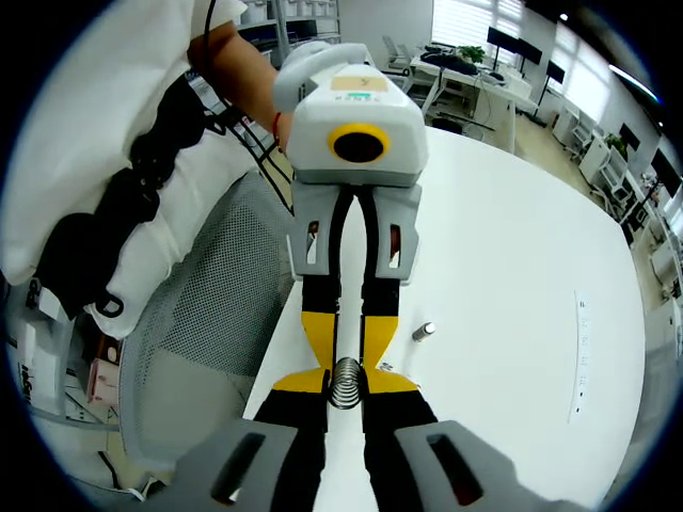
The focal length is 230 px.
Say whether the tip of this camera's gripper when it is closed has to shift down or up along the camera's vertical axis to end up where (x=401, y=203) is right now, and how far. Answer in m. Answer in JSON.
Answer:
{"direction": "up", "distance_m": 0.101}

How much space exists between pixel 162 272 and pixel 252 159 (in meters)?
0.20

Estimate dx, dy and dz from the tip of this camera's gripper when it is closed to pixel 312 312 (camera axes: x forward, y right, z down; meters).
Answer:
(0.007, -0.025, -0.033)

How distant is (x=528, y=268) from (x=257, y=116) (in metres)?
0.51

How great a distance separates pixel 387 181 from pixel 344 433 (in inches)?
11.69

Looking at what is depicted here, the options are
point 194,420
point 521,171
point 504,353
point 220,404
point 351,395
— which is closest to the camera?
point 351,395

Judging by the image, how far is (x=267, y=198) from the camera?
0.30 metres

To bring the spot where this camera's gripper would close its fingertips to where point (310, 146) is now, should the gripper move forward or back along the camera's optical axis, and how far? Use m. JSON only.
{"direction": "back", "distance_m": 0.025}

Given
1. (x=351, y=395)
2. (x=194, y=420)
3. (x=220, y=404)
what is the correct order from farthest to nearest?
(x=220, y=404) → (x=194, y=420) → (x=351, y=395)

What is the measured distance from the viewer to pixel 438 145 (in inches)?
20.61

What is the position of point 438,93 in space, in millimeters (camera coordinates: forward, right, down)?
(1454, 823, -1531)

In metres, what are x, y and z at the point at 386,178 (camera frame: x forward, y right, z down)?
(0.126, 0.024, -0.051)

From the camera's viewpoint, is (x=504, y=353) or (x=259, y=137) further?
(x=259, y=137)

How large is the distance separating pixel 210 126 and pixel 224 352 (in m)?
0.31

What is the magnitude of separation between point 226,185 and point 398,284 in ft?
0.74

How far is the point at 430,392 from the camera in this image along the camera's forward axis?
0.845 feet

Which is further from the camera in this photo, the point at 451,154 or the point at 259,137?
the point at 259,137

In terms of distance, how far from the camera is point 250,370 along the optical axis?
325mm

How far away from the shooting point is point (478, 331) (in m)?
0.29

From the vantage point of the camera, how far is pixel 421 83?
150.0 cm

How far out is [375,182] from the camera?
5.26 inches

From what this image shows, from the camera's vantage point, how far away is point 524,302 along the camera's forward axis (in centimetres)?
30.5

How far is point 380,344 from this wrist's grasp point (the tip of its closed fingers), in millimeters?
22

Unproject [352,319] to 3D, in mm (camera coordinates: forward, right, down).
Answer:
(316, 10, 79)

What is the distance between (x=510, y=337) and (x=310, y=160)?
1.236 ft

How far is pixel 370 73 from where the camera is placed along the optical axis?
0.273 ft

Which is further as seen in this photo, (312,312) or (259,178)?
(259,178)
